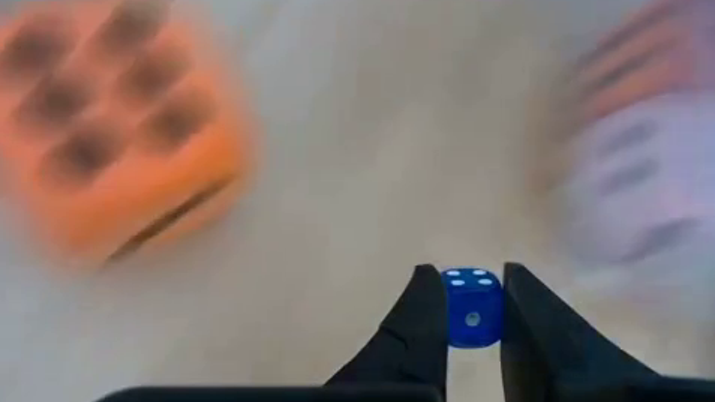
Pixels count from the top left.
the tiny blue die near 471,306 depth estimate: 0.090 m
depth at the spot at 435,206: 0.296 m
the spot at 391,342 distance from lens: 0.071 m
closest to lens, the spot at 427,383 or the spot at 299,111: the spot at 427,383
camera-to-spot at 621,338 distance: 0.318 m
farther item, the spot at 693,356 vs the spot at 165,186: the spot at 693,356
